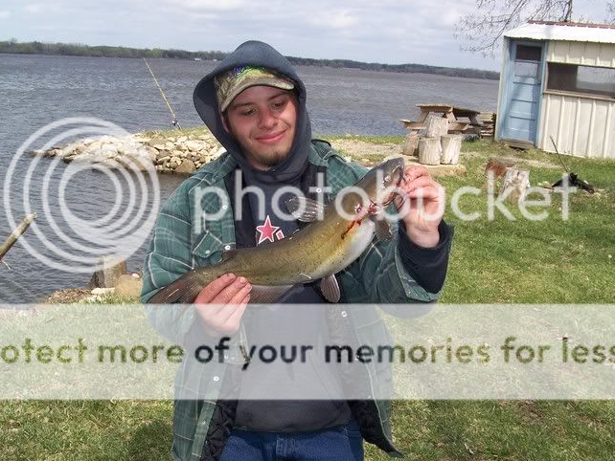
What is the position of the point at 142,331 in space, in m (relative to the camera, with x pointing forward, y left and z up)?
(8.30, 2.17, -1.33)

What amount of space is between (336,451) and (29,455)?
3.71m

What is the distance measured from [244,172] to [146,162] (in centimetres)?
2945

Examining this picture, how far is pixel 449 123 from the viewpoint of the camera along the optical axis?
1006 inches

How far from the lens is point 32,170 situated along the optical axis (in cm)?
3041

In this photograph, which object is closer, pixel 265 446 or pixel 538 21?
pixel 265 446

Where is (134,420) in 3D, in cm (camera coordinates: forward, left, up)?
(638, 174, -191)

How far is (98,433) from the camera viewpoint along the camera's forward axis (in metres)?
6.11

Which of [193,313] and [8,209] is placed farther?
[8,209]

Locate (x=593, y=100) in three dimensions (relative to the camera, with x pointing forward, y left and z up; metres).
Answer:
(22.06, -9.89, 4.50)

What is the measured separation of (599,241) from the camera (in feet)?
41.5

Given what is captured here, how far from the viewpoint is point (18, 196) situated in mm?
24583

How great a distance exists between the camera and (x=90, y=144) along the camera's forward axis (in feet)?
114

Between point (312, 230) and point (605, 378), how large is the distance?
5.55 meters

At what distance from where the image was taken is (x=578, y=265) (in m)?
11.2

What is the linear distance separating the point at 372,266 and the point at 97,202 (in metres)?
21.9

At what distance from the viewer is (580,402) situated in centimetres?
680

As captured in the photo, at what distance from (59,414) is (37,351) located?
1.51m

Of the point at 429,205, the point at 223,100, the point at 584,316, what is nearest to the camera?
the point at 429,205

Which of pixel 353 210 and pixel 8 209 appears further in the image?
pixel 8 209

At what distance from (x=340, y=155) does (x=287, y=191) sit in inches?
16.3

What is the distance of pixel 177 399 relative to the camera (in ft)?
11.5

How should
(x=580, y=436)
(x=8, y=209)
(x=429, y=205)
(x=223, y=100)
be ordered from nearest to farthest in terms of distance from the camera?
(x=429, y=205) < (x=223, y=100) < (x=580, y=436) < (x=8, y=209)
